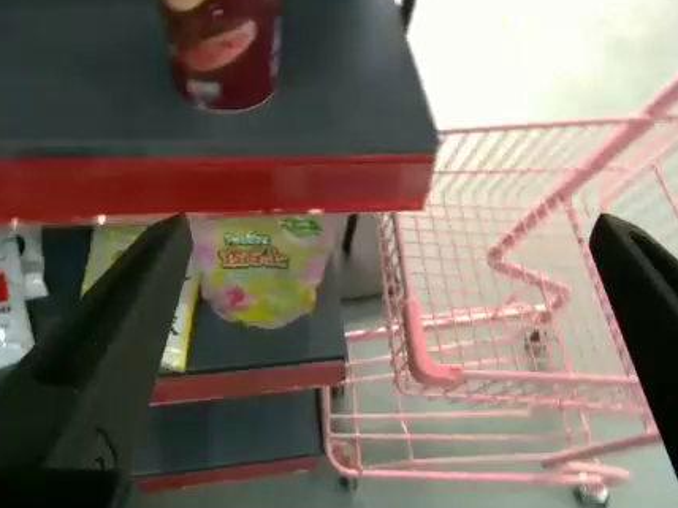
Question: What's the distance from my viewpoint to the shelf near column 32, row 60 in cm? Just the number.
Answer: 31.4

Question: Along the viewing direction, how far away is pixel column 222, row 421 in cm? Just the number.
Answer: 101.6

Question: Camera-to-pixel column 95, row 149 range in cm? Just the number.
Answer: 28.4

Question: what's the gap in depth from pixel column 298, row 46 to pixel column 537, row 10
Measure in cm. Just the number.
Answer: 159.8

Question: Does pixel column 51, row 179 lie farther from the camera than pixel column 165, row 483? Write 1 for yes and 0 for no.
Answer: 0

